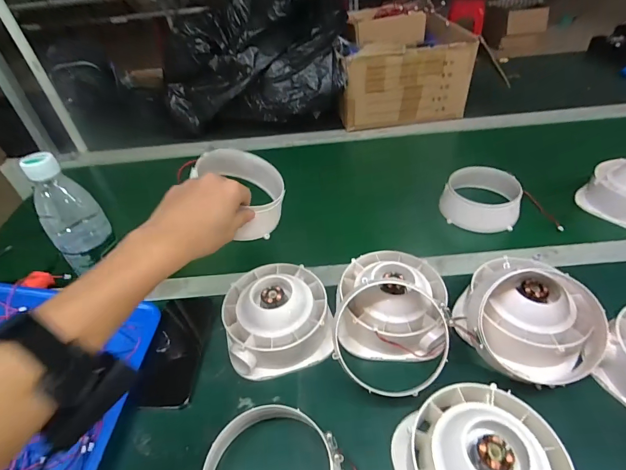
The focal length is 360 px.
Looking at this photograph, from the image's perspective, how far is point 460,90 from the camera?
0.81 m

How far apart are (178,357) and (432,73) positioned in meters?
0.77

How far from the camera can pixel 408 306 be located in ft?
1.36

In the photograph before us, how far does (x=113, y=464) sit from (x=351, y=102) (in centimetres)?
74.3

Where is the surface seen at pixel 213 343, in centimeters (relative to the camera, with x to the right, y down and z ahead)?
(-12.5, 13.6, 44.9)

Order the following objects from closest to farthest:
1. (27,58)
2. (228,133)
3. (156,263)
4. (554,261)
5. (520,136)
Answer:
1. (156,263)
2. (554,261)
3. (27,58)
4. (228,133)
5. (520,136)

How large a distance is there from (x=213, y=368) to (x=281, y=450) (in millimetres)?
128

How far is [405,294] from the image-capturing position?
1.386 feet

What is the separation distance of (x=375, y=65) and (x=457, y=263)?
45.9 cm

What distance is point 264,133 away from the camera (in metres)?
1.12

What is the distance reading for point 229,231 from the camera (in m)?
0.36

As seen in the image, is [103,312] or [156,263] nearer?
[103,312]

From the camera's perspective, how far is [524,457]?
28.9 cm

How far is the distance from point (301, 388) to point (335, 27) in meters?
0.75

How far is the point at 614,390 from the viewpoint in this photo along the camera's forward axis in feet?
1.24

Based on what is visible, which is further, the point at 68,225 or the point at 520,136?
the point at 520,136

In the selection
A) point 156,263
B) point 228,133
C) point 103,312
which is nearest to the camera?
point 103,312

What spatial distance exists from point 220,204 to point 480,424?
302 mm

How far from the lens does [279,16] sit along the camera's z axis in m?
0.74

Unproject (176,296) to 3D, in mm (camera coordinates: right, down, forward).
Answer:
(-204, 91, 530)

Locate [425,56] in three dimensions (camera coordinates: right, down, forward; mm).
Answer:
(234, -370, 737)

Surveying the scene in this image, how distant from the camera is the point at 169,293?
1.737 ft

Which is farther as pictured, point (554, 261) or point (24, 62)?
point (24, 62)
